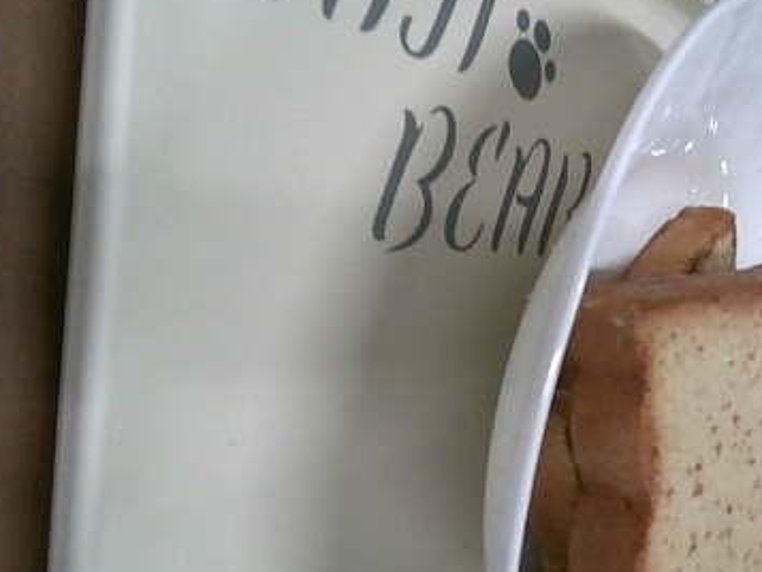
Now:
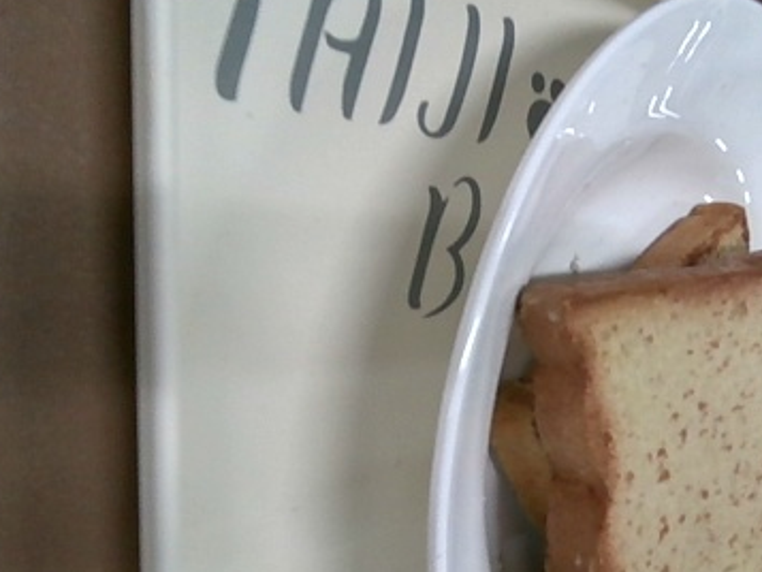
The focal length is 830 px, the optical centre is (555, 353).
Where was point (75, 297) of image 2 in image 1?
[1, 165]
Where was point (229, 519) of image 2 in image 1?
[158, 447]
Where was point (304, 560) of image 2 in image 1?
[236, 502]
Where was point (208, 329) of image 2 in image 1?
[153, 227]
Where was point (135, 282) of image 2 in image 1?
[74, 160]
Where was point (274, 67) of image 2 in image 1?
out of view
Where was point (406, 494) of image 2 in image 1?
[351, 441]
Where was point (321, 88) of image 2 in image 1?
out of view
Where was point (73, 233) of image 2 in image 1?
[5, 89]
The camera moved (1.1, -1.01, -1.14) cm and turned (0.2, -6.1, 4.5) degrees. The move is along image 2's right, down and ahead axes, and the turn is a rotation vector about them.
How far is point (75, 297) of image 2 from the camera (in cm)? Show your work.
Match in image 1: (1, 165)
Lens distortion: small
Corrected for the turn = (1, 165) rotated by (-0.2, 6.1, -4.5) degrees = (109, 218)
Disparity in y = 218 - 297 = -79 px
Pixels from centre = 218 - 353 = -135 px
Depth = (focal length * move down - pixels from centre * move ahead) / disparity = (830 * (-1.01) - (-135) * (-1.14)) / (-79) = (-838.3 - 153.9) / (-79) = -992.2 / (-79) = 12.6 cm
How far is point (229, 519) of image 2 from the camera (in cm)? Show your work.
Match in image 1: (158, 447)
Lens distortion: small
Corrected for the turn = (158, 447) rotated by (-0.2, 6.1, -4.5) degrees = (270, 472)
Disparity in y = 472 - 519 = -47 px
Pixels from centre = 472 - 353 = 119 px
Depth = (focal length * move down - pixels from centre * move ahead) / disparity = (830 * (-1.01) - 119 * (-1.14)) / (-47) = (-838.3 - (-135.66)) / (-47) = -702.64 / (-47) = 14.9 cm
